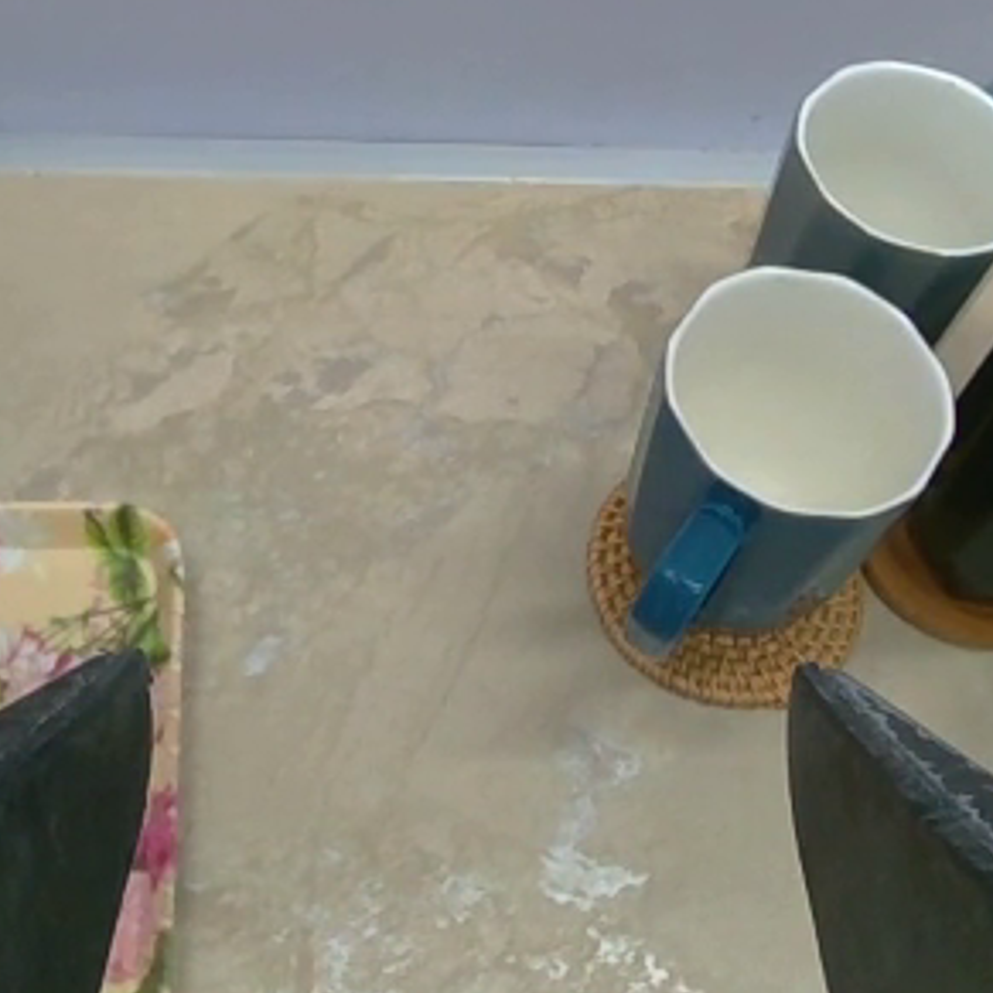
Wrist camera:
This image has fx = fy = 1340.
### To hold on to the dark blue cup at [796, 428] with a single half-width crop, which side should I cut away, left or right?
left

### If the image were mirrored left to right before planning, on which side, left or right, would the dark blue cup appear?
left

